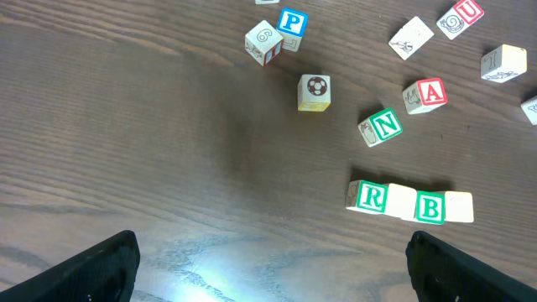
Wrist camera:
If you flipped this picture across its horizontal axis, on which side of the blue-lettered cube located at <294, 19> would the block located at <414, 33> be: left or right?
right

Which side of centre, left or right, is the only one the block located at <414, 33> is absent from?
left

